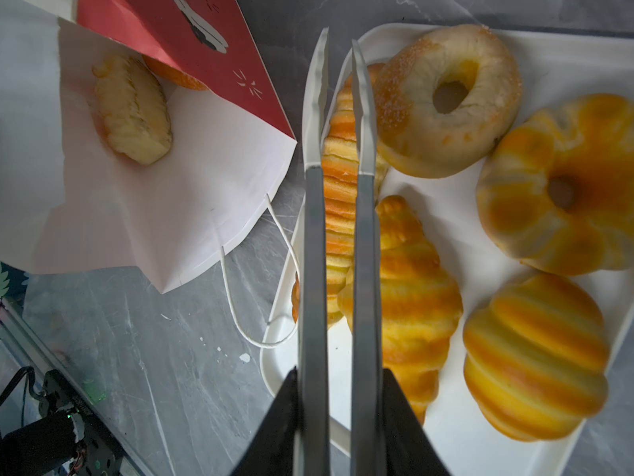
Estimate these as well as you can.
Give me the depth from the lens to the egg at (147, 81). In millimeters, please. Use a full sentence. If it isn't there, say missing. missing
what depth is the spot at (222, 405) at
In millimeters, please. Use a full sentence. The spot at (222, 405) appears at a camera distance of 298 mm.
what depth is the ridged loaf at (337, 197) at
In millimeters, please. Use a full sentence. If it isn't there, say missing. Seen from the camera, the ridged loaf at (337, 197) lies at a depth of 197 mm.
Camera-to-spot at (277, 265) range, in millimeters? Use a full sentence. The estimated depth of the spot at (277, 265) from the camera is 263 mm.
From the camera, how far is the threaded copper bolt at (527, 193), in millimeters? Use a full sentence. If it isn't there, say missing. missing
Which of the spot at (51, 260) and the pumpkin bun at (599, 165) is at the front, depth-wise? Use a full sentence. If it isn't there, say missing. Of the spot at (51, 260) and the pumpkin bun at (599, 165), the lower depth value goes to the pumpkin bun at (599, 165).
